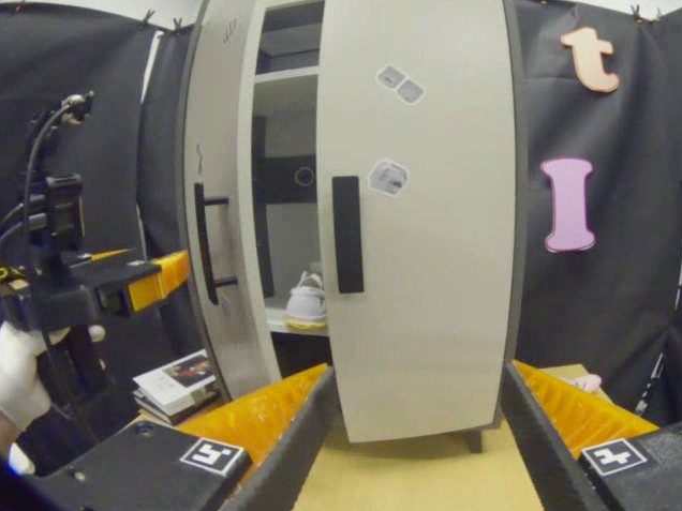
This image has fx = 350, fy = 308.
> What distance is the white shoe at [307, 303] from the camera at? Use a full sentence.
The white shoe at [307, 303] lies at roughly 53.3 centimeters from the camera.
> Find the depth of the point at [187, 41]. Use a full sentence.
The range from the camera to the point at [187, 41] is 91.0 centimeters.
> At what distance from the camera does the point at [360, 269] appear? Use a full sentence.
Measured from the camera, the point at [360, 269] is 40.4 centimeters away.
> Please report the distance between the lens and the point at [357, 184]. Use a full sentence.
The point at [357, 184] appears at a camera distance of 37.9 centimeters.
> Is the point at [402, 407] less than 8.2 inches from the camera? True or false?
False.
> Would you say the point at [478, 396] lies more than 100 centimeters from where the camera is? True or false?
False.
